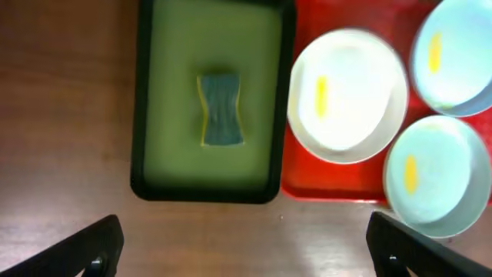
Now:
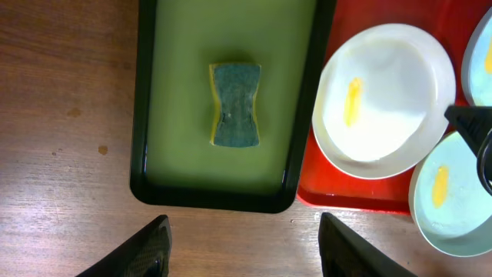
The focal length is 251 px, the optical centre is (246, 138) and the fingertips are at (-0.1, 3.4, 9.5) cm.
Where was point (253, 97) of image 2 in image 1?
[235, 101]
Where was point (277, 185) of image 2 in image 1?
[263, 179]
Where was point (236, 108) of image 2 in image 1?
[221, 111]
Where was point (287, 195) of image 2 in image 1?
[273, 186]
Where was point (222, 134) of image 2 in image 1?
[211, 134]
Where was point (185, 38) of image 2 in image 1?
[176, 57]
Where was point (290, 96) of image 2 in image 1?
[268, 98]
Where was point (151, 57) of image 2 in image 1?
[148, 73]
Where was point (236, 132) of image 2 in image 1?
[223, 132]
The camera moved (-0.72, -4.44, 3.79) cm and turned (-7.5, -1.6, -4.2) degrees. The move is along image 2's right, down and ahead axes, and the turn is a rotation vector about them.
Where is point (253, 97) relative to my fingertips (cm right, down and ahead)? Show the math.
Same point in image 1: (235, 101)
Lens distortion: small
Corrected for the turn = (235, 101) rotated by (7.5, 1.6, 4.2) degrees = (246, 66)
Disparity in y = 66 − 97 = -31 px
Pixels from centre = 66 − 138 = -72 px
Depth = (focal length × move down − pixels from centre × move ahead) / disparity = (251 × (-4.44) − (-72) × 3.79) / (-31) = (-1114.44 − (-272.88)) / (-31) = -841.56 / (-31) = 27.1 cm
Right of the camera = (x − centre x) × depth / focal length = (253 − 246) × 27.1 / 251 = 0.8 cm
Down from the camera = (y − centre y) × depth / focal length = (97 − 138) × 27.1 / 251 = -4.4 cm
Offset = (right, down, depth) − fingertips = (0.8, -4.4, 27.1) − (-0.1, 3.4, 9.5) = (0.9, -7.8, 17.6) cm
Between the fingers? no
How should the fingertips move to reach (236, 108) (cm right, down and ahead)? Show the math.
Same point in image 1: (221, 111)
Lens distortion: small
Corrected for the turn = (221, 111) rotated by (7.5, 1.6, 4.2) degrees = (231, 76)
Disparity in y = 76 − 108 = -32 px
Pixels from centre = 76 − 138 = -62 px
Depth = (focal length × move down − pixels from centre × move ahead) / disparity = (251 × (-4.44) − (-62) × 3.79) / (-32) = (-1114.44 − (-234.98)) / (-32) = -879.46 / (-32) = 27.5 cm
Right of the camera = (x − centre x) × depth / focal length = (236 − 246) × 27.5 / 251 = -1.1 cm
Down from the camera = (y − centre y) × depth / focal length = (108 − 138) × 27.5 / 251 = -3.3 cm
Offset = (right, down, depth) − fingertips = (-1.1, -3.3, 27.5) − (-0.1, 3.4, 9.5) = (-1.0, -6.7, 18.0) cm
Between the fingers? no
